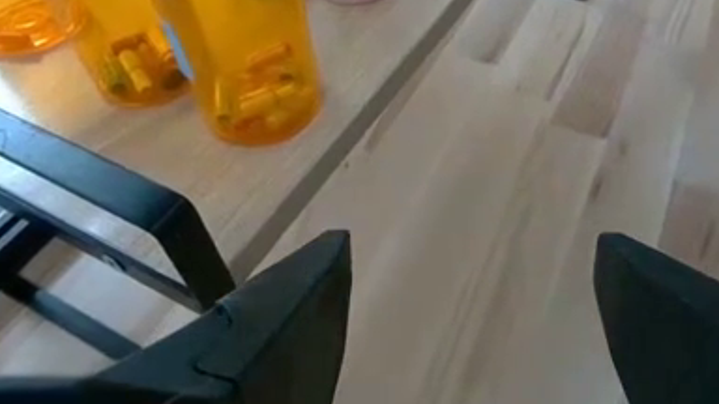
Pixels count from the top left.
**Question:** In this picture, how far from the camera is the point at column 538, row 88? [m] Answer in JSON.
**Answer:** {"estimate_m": 0.410}

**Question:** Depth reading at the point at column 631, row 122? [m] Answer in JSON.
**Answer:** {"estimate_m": 0.379}

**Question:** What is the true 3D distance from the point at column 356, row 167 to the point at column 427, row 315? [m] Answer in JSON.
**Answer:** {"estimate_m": 0.113}

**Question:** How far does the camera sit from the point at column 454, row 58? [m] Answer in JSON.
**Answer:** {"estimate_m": 0.440}

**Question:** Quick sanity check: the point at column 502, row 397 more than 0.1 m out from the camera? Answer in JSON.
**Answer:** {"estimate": true}

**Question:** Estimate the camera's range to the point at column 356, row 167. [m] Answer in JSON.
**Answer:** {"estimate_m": 0.385}

